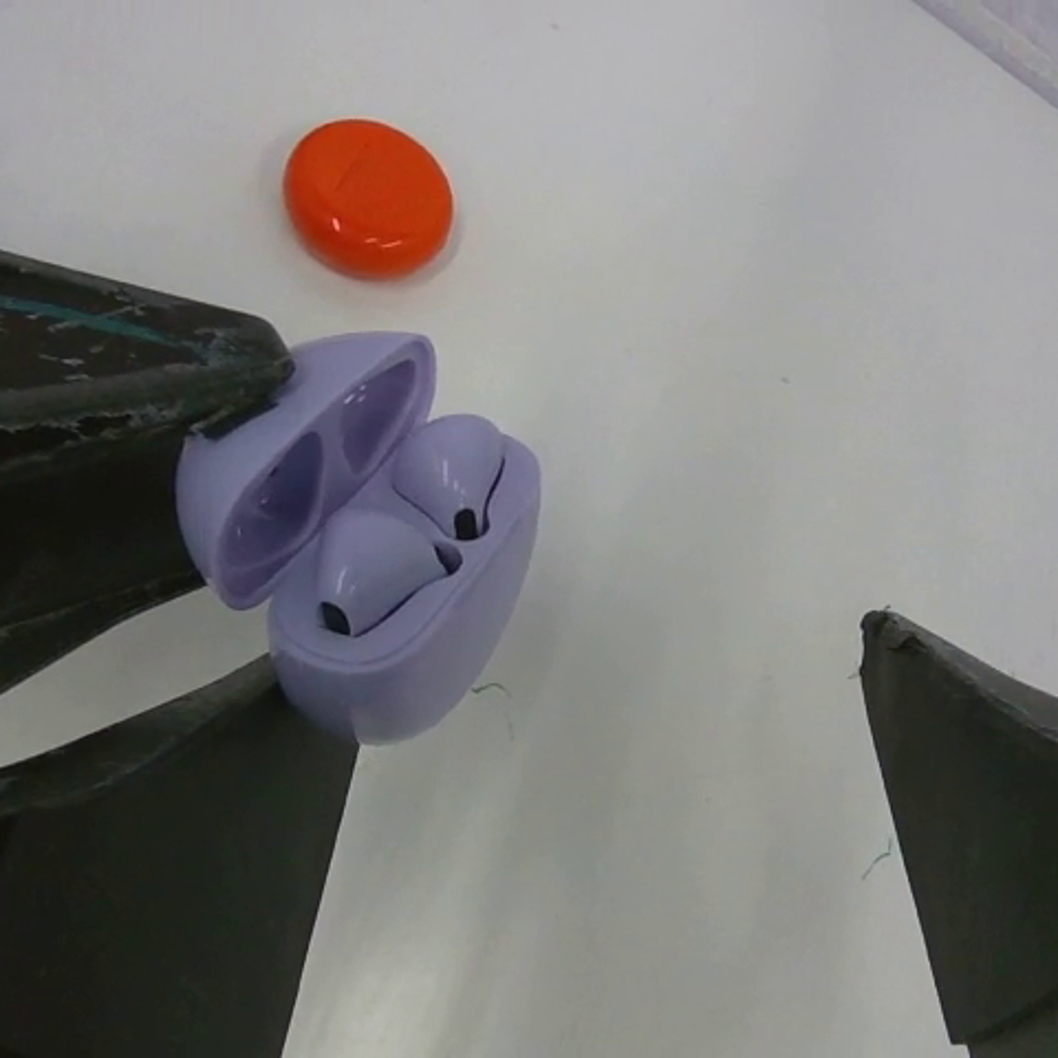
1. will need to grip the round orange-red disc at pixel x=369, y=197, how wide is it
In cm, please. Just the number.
4.8
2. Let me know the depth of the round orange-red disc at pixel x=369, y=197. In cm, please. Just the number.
24.8
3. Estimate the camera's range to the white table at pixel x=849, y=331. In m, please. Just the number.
0.333
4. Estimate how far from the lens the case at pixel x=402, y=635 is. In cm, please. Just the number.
9.9
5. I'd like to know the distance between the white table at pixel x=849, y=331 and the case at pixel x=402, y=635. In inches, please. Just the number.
10.8
